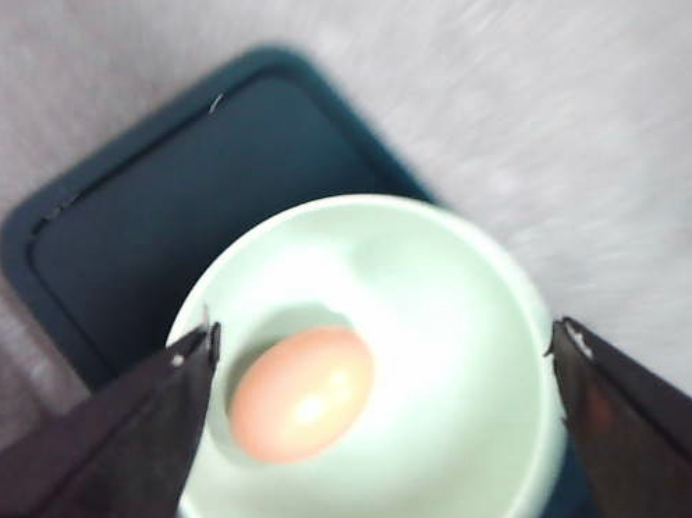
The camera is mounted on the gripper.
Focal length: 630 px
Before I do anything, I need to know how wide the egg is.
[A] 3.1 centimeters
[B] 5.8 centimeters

[B] 5.8 centimeters

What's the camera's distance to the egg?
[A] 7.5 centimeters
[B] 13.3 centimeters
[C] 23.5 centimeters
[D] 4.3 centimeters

[C] 23.5 centimeters

